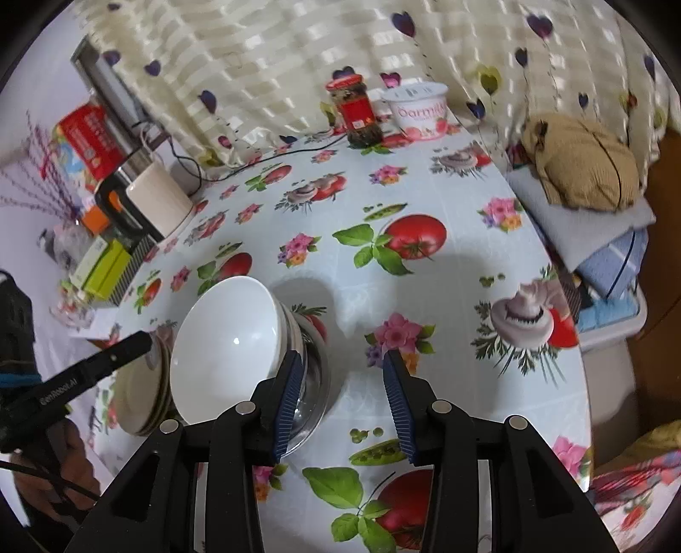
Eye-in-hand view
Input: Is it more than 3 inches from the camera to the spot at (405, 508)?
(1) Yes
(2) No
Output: 1
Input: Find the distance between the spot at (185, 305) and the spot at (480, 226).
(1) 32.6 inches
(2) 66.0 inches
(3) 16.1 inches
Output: 3
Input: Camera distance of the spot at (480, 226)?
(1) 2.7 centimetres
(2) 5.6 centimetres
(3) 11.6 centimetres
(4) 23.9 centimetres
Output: 4
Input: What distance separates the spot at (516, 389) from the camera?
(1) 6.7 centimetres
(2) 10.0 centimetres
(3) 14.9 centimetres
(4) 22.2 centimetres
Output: 3
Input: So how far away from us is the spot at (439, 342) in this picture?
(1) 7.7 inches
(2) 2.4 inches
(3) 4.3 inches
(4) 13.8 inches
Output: 1
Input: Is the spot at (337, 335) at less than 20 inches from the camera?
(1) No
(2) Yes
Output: 2
